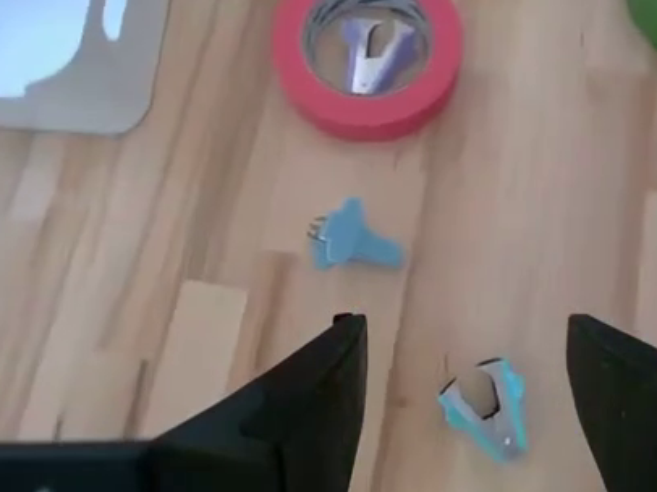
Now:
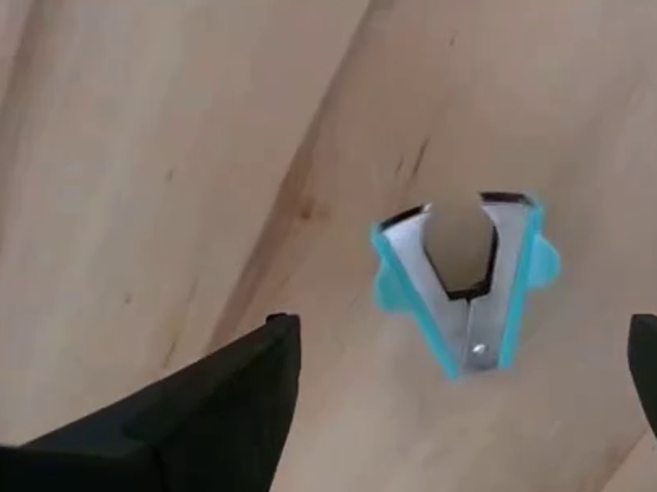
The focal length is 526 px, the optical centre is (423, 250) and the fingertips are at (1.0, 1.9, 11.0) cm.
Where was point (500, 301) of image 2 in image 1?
[507, 409]
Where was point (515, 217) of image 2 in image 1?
[496, 367]
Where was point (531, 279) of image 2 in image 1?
[516, 393]
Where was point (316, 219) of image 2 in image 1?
[408, 406]
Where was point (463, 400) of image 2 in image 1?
[514, 478]
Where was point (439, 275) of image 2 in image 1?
[474, 410]
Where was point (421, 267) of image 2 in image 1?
[464, 407]
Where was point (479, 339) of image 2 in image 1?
[506, 435]
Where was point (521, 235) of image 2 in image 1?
[503, 374]
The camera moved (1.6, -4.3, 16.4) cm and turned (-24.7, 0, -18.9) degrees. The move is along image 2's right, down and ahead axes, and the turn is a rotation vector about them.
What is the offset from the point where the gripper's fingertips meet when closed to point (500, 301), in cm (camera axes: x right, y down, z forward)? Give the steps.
Match in image 1: (507, 409)
Lens distortion: small
With the camera's turn undone = (507, 409) rotated by (24.7, 0, 18.9) degrees = (486, 199)
Parallax in y = 199 - 301 = -102 px
Pixels from centre = 199 - 250 = -51 px
Depth = (focal length * move down - pixels from centre * move ahead) / parallax = (526 * (-4.3) - (-51) * 16.4) / (-102) = (-2261.8 - (-836.4)) / (-102) = -1425.4 / (-102) = 14.0 cm
Right of the camera = (x - centre x) * depth / focal length = (500 - 423) * 14.0 / 526 = 2.0 cm
Down from the camera = (y - centre y) * depth / focal length = (301 - 250) * 14.0 / 526 = 1.4 cm
Offset = (right, down, depth) - fingertips = (2.0, 1.4, 14.0) - (1.0, 1.9, 11.0) = (1.0, -0.5, 3.0) cm
Between the fingers? no
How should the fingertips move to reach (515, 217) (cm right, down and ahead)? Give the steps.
Match in image 1: (496, 367)
Lens distortion: small
With the camera's turn undone = (496, 367) rotated by (24.7, 0, 18.9) degrees = (491, 158)
Parallax in y = 158 - 217 = -59 px
Pixels from centre = 158 - 250 = -92 px
Depth = (focal length * move down - pixels from centre * move ahead) / parallax = (526 * (-4.3) - (-92) * 16.4) / (-59) = (-2261.8 - (-1508.8)) / (-59) = -753 / (-59) = 12.8 cm
Right of the camera = (x - centre x) * depth / focal length = (515 - 423) * 12.8 / 526 = 2.2 cm
Down from the camera = (y - centre y) * depth / focal length = (217 - 250) * 12.8 / 526 = -0.8 cm
Offset = (right, down, depth) - fingertips = (2.2, -0.8, 12.8) - (1.0, 1.9, 11.0) = (1.2, -2.7, 1.8) cm
Between the fingers? no
